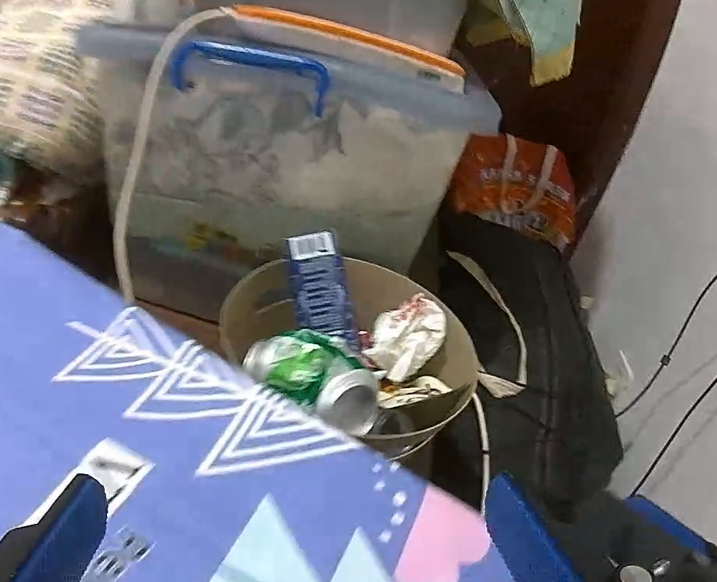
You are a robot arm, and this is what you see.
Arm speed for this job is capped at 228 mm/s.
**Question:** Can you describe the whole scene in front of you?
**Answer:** A beige bin holding cans, a blue carton and crumpled wrappers stands beside a surface covered in blue fabric with white triangle patterns. Behind it is a translucent storage box with a bluish lid and a blue handle. To the right are a dark bag, an orange bag and some cables by a pale wall.

**Question:** How far from the spot seen at 17,70 is point 432,418 in meters?
**Answer:** About 0.606 m

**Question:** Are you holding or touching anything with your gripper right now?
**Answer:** No, nothing can be seen held between my gripper's fingers.

**Question:** In terms of depth, which comes first from the camera: the spot seen at 17,70 or point 582,107?
**Answer:** The spot seen at 17,70

**Question:** Compute the depth of the carton seen at 319,287 in camera coordinates. Report lengths in meters.
**Answer:** About 0.399 m

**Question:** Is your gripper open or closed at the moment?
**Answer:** It is open.

**Question:** Can you tell how far the can seen at 311,372 is from the camera in meters?
**Answer:** About 0.344 m

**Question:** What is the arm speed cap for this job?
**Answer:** The arm speed is capped at 228 mm/s.

